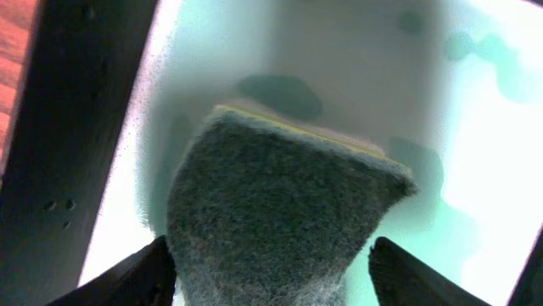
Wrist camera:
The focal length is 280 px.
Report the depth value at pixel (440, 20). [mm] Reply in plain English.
Pixel (440, 20) lies at roughly 100 millimetres from the camera.
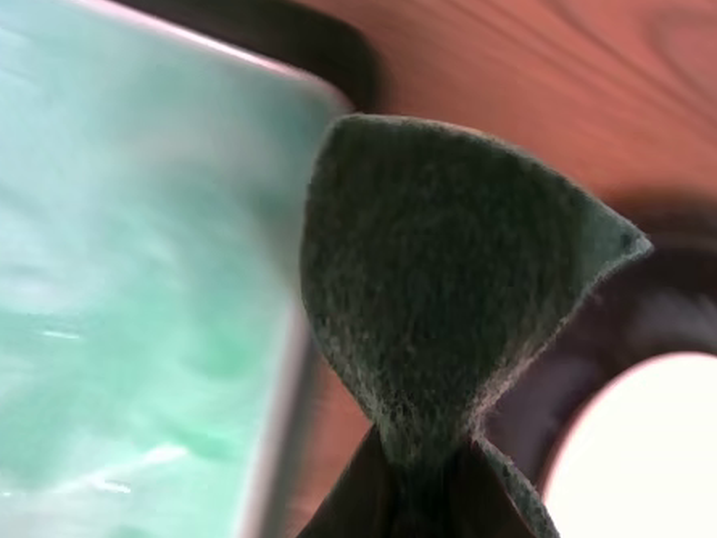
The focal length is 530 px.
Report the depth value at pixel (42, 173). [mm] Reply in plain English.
Pixel (42, 173) lies at roughly 210 millimetres from the camera.
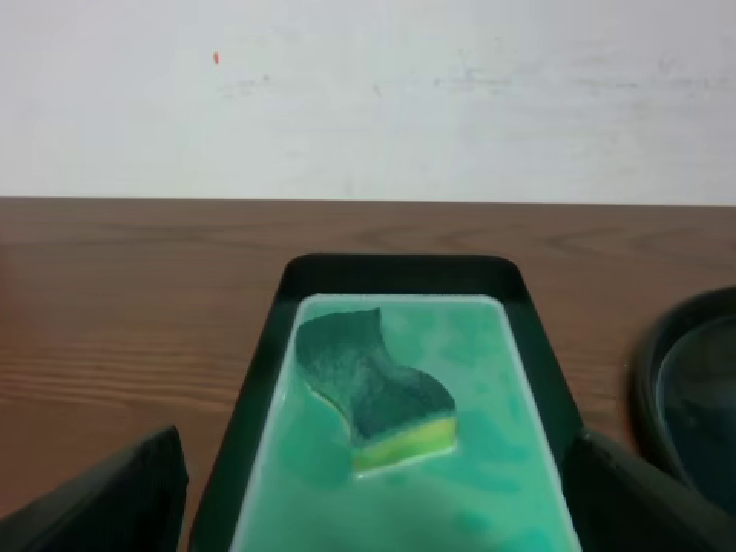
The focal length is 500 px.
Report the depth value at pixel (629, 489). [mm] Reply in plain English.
Pixel (629, 489) lies at roughly 71 millimetres from the camera.
